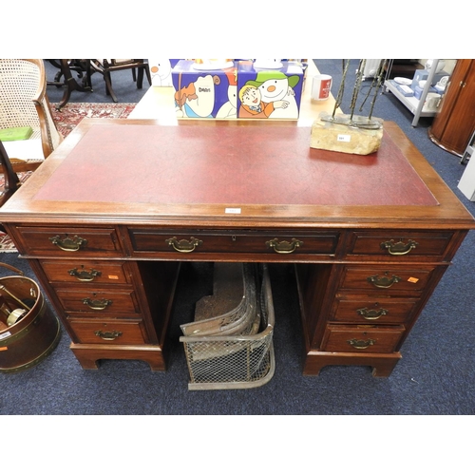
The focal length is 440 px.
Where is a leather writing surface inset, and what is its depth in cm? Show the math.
Pixel: (228, 168)
Opposite edges: (60, 165), (416, 174)
Span in the image = √((416 - 60)² + (174 - 165)²) = 356 px
True span ≈ 99.6 cm
Depth = focal length · true span / span in the image = 440 · 99.6 / 356 = 123.1 cm
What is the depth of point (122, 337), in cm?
142.9
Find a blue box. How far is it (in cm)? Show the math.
Pixel: (269, 90)
Opposite edges: (237, 92), (301, 88)
Span in the image = √((301 - 237)² + (92 - 88)²) = 64 px
True span ≈ 22.3 cm
Depth = focal length · true span / span in the image = 440 · 22.3 / 64 = 153.3 cm
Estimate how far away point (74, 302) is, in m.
1.32
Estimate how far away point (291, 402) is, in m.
1.47
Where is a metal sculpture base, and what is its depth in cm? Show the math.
Pixel: (347, 134)
Opposite edges: (312, 132), (382, 135)
Span in the image = √((382 - 312)² + (135 - 132)²) = 70 px
True span ≈ 20.3 cm
Depth = focal length · true span / span in the image = 440 · 20.3 / 70 = 127.6 cm
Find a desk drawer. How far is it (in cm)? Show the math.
Pixel: (234, 241)
Opposite edges: (131, 239), (336, 243)
Span in the image = √((336 - 131)² + (243 - 239)²) = 205 px
True span ≈ 53.3 cm
Depth = focal length · true span / span in the image = 440 · 53.3 / 205 = 114.4 cm
